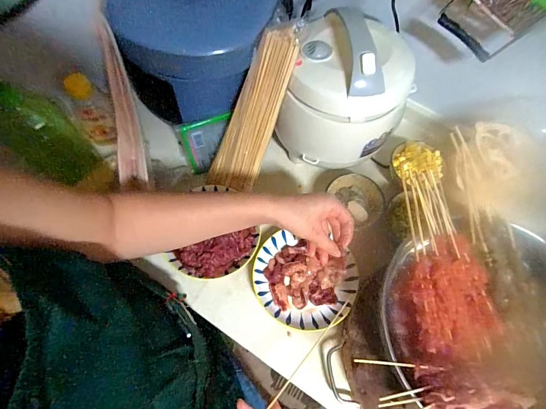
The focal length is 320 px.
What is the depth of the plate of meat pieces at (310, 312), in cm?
55.7
